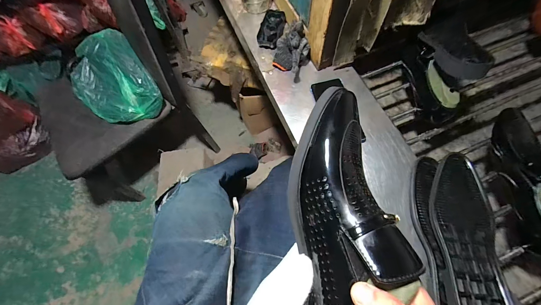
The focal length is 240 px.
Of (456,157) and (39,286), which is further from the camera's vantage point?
(39,286)

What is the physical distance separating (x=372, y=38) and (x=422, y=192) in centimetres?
33.7

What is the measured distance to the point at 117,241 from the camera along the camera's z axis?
3.578ft

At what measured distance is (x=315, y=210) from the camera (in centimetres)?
22.7

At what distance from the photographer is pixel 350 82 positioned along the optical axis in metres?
0.55

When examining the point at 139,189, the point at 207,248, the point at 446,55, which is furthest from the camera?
the point at 139,189

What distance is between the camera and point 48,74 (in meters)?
1.20

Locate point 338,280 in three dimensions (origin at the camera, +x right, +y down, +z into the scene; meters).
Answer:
(0.058, 0.109, 0.206)

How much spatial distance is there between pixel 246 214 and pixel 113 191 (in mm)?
1003

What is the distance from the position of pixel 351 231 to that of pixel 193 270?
24.0 centimetres

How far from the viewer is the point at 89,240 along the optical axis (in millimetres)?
1082

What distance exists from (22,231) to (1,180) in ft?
0.96

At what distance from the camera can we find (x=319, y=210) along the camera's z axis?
22.4cm

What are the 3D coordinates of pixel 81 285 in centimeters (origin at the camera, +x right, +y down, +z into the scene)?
(-78.8, 55.2, 100.6)

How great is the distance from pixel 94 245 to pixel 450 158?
1345 mm

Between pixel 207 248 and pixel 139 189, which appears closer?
pixel 207 248

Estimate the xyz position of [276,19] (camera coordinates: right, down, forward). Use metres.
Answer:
(0.015, -0.342, 0.625)

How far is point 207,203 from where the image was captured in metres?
0.38

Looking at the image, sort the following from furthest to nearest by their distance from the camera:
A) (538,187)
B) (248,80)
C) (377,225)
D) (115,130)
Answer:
(248,80), (115,130), (538,187), (377,225)

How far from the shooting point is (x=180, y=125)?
1.25 meters

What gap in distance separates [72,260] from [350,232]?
128.7 centimetres

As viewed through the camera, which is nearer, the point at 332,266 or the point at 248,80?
the point at 332,266

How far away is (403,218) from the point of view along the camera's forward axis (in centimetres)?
44.4
